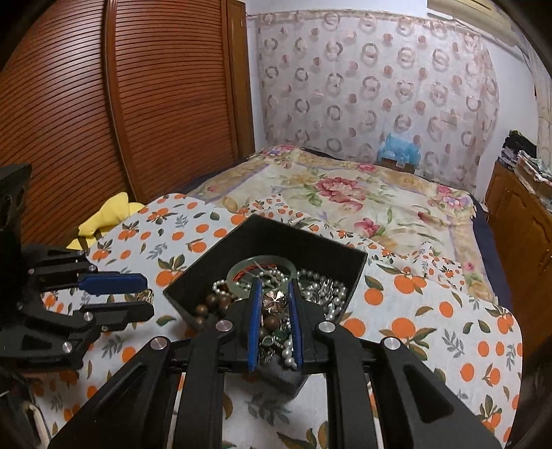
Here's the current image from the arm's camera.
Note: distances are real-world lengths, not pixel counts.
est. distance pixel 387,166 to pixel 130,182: 176.7 cm
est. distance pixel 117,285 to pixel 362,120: 201.9 cm
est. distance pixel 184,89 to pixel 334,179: 91.2 cm
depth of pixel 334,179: 108.0 cm
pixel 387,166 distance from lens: 152.1 cm
